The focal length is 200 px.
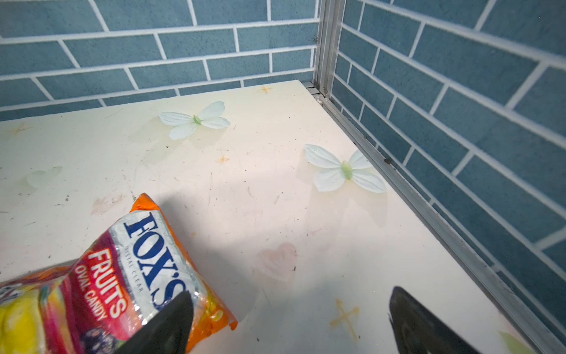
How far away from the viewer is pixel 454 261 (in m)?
0.183

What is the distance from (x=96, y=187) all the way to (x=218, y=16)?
0.300m

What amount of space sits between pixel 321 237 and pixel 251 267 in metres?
0.071

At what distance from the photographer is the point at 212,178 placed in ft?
0.790

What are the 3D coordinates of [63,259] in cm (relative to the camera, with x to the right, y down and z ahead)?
(-20.1, 6.1, 17.7)

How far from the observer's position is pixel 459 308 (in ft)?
0.523

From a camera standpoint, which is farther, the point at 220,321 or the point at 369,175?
the point at 369,175

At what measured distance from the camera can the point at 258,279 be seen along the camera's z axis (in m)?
0.169

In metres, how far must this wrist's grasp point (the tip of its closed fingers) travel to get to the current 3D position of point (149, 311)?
0.092

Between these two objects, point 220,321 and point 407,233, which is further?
point 407,233

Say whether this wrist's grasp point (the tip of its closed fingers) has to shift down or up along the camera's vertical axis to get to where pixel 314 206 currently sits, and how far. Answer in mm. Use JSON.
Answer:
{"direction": "up", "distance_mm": 29}

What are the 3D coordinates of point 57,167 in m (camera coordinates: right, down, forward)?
(-0.286, -0.022, 0.247)

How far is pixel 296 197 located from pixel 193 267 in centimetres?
12.0

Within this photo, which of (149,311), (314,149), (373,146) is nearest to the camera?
(149,311)

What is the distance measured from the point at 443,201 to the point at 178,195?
1.080 feet

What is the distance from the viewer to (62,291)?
124mm

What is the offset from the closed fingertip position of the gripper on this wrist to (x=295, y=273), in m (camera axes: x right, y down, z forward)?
(0.008, 0.021, 0.079)

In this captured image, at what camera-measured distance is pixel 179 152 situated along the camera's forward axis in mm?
269

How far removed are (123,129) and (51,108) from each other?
6.29 inches

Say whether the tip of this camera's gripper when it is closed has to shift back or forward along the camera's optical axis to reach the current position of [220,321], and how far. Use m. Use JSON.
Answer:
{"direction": "forward", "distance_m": 0.038}

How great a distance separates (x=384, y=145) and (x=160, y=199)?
0.338 metres

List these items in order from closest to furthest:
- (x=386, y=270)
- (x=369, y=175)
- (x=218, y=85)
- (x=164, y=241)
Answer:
(x=164, y=241) < (x=386, y=270) < (x=369, y=175) < (x=218, y=85)

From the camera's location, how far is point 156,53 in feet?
1.091

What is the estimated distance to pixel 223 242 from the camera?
19.0 cm

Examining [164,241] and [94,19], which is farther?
[94,19]

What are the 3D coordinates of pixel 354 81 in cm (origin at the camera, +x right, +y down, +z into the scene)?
(12.6, -18.4, 37.5)

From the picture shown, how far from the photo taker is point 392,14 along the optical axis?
26.8 centimetres
